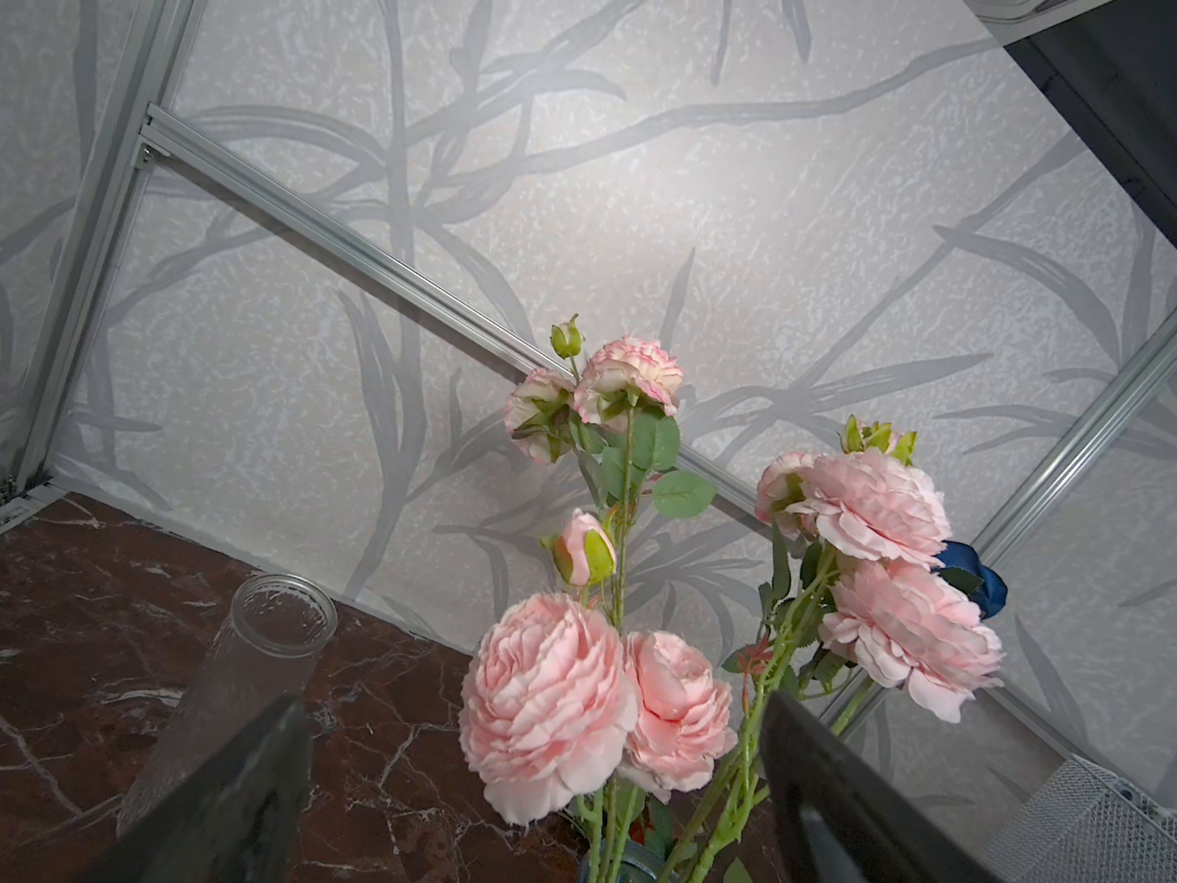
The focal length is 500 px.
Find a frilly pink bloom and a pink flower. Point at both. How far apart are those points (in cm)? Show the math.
Frilly pink bloom: at (905, 623), depth ≈ 23.4 cm
Pink flower: at (547, 715), depth ≈ 17.4 cm
Gap in the image plane ≈ 17.2 cm
Depth gap = 23.4 - 17.4 = 6.0 cm
Straight-line distance = √(gap in the image plane² + depth gap²) = √(17.2² + 6.0²) = 18.2 cm
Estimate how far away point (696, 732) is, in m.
0.23
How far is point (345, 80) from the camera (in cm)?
50.8
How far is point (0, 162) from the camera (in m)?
0.40
